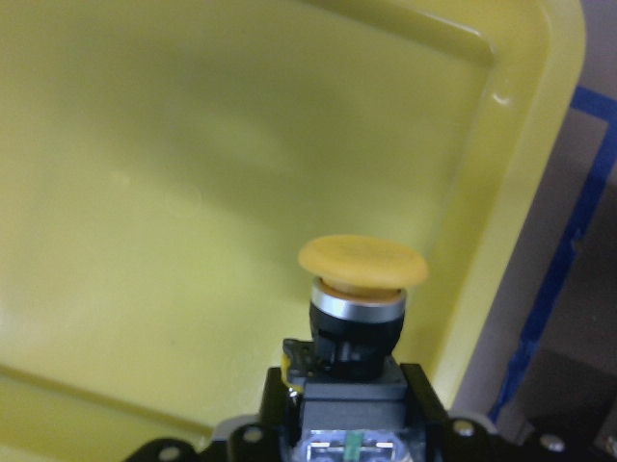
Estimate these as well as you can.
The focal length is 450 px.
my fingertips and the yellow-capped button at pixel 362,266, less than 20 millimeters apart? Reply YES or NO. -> NO
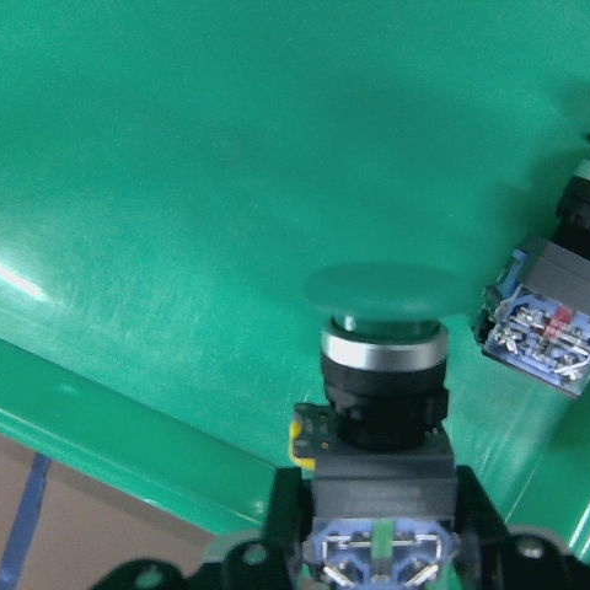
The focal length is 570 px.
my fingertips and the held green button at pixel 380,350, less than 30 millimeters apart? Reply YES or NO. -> NO
